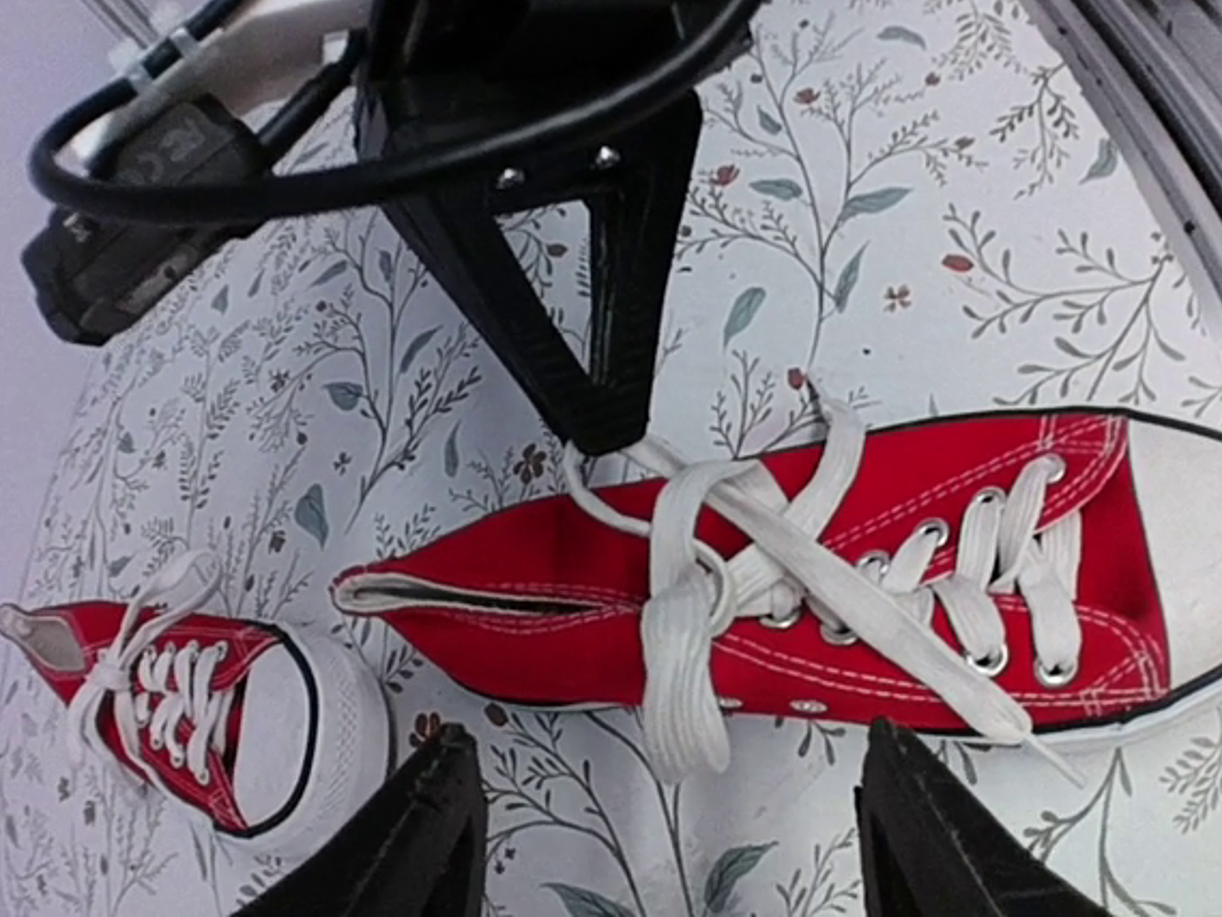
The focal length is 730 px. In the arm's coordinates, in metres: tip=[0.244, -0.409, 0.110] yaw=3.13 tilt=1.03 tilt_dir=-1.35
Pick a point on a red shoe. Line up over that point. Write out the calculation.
Red shoe: pixel (1012, 578)
Spot straight below the gripper: (812, 772)
Gap right in the picture ≈ 0.056 m
Gap up in the picture ≈ 0.036 m
Picture right, in the arm's axes = (cos(yaw), sin(yaw)) = (cos(3.13), sin(3.13)) = (-1.000, 0.012)
Picture up, in the arm's axes = (-sin(yaw), cos(yaw)) = (-0.012, -1.000)
Move = gap right × picture right + gap up × picture up = 0.056 × (-1.000, 0.012) + 0.036 × (-0.012, -1.000) = (-0.056, -0.035) m
Target = tip + move = (0.244, -0.409) + (-0.056, -0.035) = (0.188, -0.444) m
Length of the move = √((-0.056)² + (-0.035)²) = 0.066 m
Lined up before moving (within 0.02 m)? 0.066 ≥ 0.02, so no
